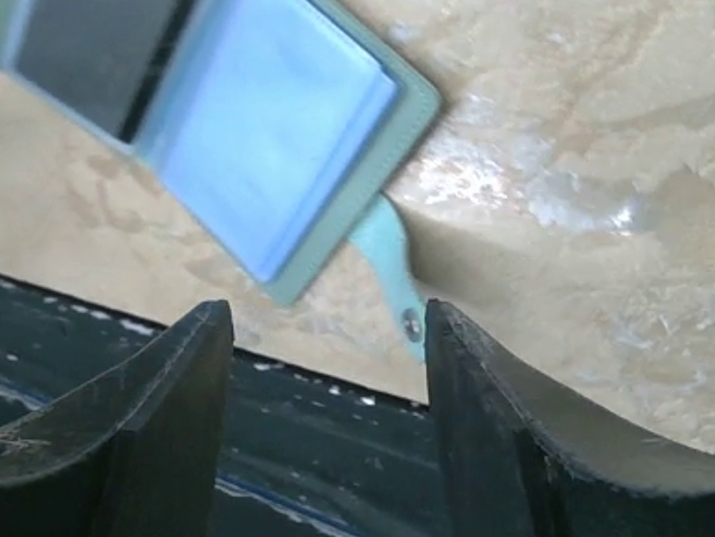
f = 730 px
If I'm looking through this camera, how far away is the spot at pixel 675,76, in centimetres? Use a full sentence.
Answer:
The range from the camera to the spot at pixel 675,76 is 18.0 cm.
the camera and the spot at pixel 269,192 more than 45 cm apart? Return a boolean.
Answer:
false
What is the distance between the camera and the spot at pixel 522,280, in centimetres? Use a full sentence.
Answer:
The z-distance from the camera to the spot at pixel 522,280 is 21.9 cm.
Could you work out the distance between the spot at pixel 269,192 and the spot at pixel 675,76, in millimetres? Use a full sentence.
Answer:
The segment joining the spot at pixel 269,192 and the spot at pixel 675,76 has a length of 127 mm.
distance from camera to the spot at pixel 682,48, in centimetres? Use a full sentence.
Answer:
The camera sees the spot at pixel 682,48 at a depth of 17.7 cm.
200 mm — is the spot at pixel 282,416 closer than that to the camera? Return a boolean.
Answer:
false
